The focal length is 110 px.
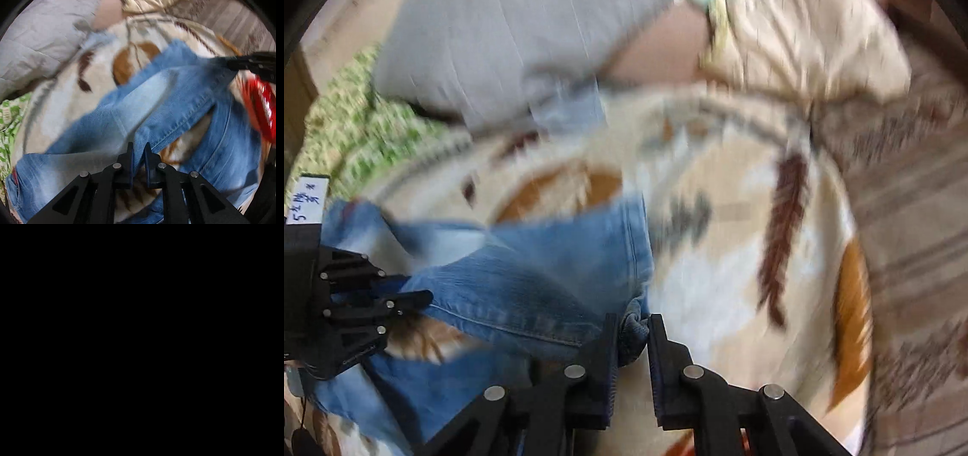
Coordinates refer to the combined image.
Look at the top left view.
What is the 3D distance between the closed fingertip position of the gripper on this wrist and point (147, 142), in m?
0.024

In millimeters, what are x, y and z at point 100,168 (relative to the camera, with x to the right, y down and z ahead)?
(-46, 61, 114)

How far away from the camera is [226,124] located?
0.099 metres

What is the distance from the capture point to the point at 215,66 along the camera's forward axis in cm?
12.6

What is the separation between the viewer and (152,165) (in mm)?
81

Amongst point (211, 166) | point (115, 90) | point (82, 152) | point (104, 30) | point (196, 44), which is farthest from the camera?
point (104, 30)

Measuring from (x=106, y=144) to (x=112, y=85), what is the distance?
0.310ft

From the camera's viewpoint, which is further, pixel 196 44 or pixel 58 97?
pixel 196 44

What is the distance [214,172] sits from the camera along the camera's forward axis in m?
0.092

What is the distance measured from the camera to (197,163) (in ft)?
0.348

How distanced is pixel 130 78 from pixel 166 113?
8.9 cm

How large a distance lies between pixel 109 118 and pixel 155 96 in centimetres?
6.6

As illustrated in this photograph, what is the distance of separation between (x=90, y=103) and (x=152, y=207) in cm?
17.3

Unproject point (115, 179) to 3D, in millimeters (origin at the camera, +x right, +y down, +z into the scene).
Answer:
(-16, 43, 66)

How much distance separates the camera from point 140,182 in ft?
0.366

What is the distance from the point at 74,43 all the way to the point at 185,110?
0.256 meters

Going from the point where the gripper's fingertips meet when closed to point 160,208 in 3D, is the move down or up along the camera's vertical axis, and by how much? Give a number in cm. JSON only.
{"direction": "down", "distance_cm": 7.6}

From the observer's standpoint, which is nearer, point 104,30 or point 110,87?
point 110,87

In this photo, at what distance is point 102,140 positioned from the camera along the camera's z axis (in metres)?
0.128

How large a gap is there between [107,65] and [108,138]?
137mm

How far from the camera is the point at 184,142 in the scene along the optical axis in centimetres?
12.3

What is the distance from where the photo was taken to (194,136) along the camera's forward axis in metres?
0.121

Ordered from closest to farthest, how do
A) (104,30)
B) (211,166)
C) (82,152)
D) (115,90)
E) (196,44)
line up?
(211,166)
(82,152)
(115,90)
(196,44)
(104,30)

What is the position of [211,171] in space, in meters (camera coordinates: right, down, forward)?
(0.090, 0.064, 0.094)

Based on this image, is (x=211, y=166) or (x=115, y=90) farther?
(x=115, y=90)

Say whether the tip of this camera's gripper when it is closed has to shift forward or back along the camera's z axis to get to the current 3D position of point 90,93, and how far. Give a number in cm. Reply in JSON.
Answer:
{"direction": "forward", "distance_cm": 2.9}

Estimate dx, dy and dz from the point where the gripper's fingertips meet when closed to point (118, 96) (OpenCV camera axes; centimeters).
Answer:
(-2.7, -6.7, 1.8)
